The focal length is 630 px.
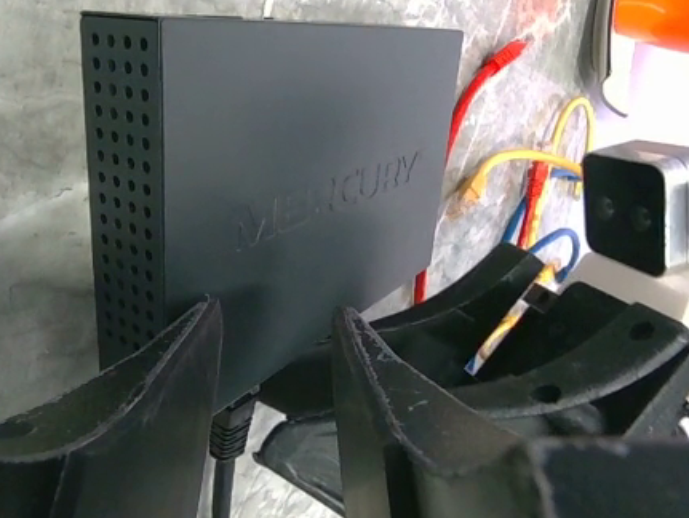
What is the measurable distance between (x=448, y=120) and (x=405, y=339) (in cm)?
9.0

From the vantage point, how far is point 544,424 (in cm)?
17.9

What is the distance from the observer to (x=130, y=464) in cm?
7.4

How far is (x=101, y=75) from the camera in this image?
0.419 feet

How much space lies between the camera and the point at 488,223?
1.425 feet

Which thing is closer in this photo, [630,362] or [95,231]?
[95,231]

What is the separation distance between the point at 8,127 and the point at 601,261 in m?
0.208

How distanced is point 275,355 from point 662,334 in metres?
0.109

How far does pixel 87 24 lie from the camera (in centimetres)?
12.7

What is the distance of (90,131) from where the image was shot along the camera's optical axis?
0.134 meters

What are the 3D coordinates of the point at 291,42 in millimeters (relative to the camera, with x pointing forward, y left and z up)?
(154, 13, 54)

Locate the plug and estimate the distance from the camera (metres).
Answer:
(224, 429), 0.191 metres

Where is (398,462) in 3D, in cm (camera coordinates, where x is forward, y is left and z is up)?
(6.1, -0.5, -2.0)

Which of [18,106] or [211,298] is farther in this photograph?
[211,298]

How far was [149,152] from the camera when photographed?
126 mm

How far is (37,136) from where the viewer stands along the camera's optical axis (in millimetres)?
126

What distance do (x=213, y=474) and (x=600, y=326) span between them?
139 mm

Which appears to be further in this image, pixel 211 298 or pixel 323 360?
pixel 323 360
